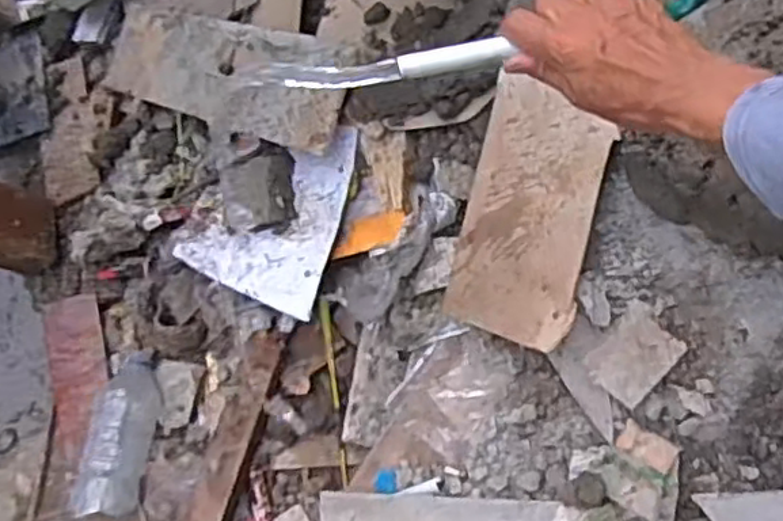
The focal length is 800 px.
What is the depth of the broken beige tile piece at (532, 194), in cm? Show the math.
Opposite edges: (560, 96), (500, 337)
Real span ≈ 26.8 cm
Span in pixels = √((560 - 500)² + (337 - 96)²) = 248 px
Distance from the camera = focal length × real span / span in pixels = 800 × 26.8 / 248 = 86.5 cm
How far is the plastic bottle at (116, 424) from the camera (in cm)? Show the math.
Opposite edges: (142, 350), (104, 516)
Real span ≈ 23.3 cm
Span in pixels = √((142 - 104)² + (516 - 350)²) = 170 px
Distance from the camera = focal length × real span / span in pixels = 800 × 23.3 / 170 = 109.6 cm
